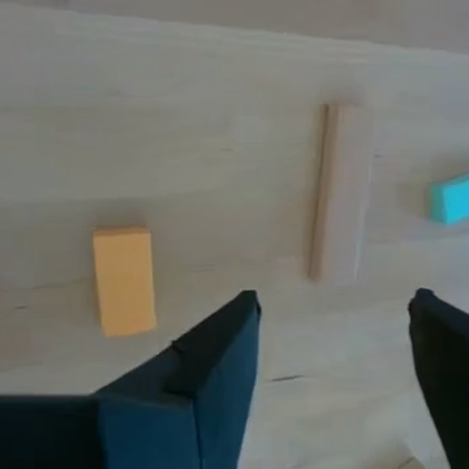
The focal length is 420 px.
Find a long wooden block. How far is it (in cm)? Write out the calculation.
Position in the image: (349, 128)
Endpoints: (334, 283), (352, 106)
Apparent size = sqrt((352 - 334)^2 + (283 - 106)^2) = 178 px
Real size ≈ 12.9 cm
Depth = focal length * real size / apparent size = 420 * 12.9 / 178 = 30.4 cm
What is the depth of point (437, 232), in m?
0.349
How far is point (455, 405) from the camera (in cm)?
7.3
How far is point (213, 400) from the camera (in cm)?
6.8
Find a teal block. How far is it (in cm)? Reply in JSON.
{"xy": [464, 196], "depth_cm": 32.7}
